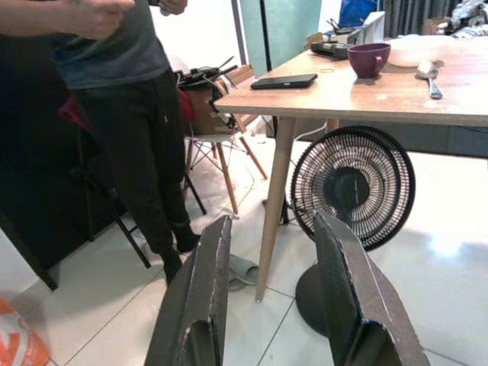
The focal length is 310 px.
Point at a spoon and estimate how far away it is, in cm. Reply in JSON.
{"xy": [425, 72], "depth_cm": 72.7}
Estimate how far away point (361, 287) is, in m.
0.074
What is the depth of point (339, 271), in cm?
8.2
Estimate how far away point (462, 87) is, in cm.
64.6
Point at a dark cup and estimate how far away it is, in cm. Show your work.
Position in the image: (368, 59)
Endpoints: (350, 61), (386, 61)
Size in the image = 386 - 350 = 36 px
Physical size ~ 8.9 cm
Depth = focal length * physical size / size in the image = 310 * 8.9 / 36 = 76.6 cm
